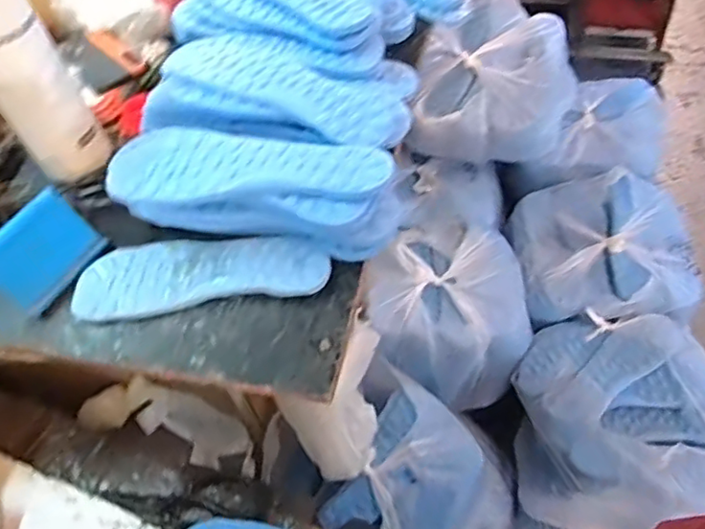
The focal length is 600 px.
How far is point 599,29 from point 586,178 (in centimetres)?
98.1

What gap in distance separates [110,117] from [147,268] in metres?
0.239

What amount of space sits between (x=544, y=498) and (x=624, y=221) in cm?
49.4

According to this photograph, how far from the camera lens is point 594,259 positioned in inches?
39.46

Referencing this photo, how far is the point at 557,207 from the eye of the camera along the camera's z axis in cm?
107.3

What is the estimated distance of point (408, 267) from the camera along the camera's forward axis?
0.983 m

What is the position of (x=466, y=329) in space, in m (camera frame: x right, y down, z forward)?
(0.178, 0.100, 0.920)

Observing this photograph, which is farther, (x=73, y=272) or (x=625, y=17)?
(x=625, y=17)

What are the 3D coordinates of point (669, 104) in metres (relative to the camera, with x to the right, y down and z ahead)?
(0.960, -0.484, 1.773)

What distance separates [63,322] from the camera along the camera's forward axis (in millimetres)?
562

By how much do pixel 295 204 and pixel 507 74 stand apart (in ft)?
2.014

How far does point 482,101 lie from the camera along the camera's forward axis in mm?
989

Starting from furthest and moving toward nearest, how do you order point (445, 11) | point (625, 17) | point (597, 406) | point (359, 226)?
point (625, 17), point (597, 406), point (445, 11), point (359, 226)

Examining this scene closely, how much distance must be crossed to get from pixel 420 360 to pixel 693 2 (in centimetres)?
180.5

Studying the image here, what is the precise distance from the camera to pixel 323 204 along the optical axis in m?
0.512

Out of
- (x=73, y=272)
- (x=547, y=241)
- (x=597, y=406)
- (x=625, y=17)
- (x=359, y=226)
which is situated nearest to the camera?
(x=359, y=226)

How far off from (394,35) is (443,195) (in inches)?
15.49

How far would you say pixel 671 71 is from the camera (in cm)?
179.6

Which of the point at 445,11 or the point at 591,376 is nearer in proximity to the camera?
the point at 445,11

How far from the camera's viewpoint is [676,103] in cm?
176.4

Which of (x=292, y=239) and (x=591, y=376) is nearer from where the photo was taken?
(x=292, y=239)

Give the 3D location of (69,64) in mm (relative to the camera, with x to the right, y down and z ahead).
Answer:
(-350, -247, 752)

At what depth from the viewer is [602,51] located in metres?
1.846
